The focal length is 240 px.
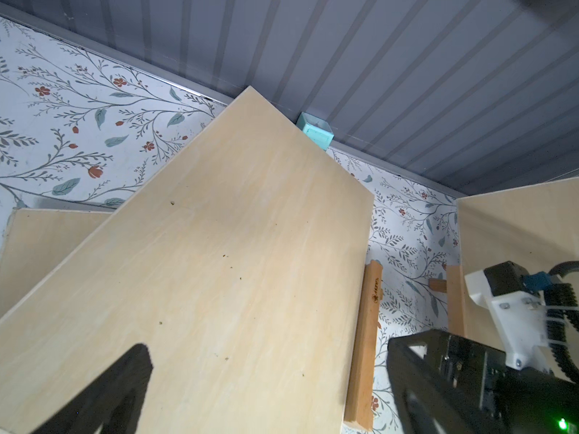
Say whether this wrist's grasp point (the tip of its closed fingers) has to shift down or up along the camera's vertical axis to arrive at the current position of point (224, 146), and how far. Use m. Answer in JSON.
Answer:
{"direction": "up", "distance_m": 0.135}

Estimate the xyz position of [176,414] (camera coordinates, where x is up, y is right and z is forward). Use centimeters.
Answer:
(-13.7, -8.4, 17.3)

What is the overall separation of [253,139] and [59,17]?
0.347m

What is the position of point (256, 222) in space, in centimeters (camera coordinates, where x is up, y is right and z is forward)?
(-0.7, -4.0, 28.4)

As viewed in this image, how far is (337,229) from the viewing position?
1.200 ft

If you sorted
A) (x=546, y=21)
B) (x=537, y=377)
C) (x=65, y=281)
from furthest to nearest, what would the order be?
(x=546, y=21), (x=537, y=377), (x=65, y=281)

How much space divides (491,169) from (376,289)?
1.458 ft

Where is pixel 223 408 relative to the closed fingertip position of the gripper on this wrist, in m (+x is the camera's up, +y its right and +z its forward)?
(-0.094, -0.045, 0.097)

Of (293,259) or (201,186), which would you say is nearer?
(201,186)

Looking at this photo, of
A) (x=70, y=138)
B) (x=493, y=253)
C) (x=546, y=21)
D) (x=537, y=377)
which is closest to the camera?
(x=537, y=377)

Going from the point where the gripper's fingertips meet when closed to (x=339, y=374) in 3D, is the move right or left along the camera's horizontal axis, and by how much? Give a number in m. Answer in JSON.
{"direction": "right", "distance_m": 0.060}

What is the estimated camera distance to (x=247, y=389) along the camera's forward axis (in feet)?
0.683

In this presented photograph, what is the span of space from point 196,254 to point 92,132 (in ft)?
0.758

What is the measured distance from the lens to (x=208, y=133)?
0.299 metres

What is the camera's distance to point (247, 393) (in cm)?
20.7

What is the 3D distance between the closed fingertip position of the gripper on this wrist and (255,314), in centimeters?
15.1

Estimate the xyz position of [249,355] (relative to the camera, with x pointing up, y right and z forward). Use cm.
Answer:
(-11.8, -3.7, 22.0)

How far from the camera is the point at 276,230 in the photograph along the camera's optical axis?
0.971 feet

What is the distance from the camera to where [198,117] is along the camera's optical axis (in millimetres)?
375

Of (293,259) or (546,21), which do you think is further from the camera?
(546,21)

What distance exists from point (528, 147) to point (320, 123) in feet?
1.369

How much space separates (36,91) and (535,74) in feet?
2.305

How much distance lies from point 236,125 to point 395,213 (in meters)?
0.349

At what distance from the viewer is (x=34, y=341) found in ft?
0.483

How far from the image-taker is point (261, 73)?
1.331 ft

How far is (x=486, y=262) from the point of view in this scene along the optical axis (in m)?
0.437

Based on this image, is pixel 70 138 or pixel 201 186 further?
pixel 70 138
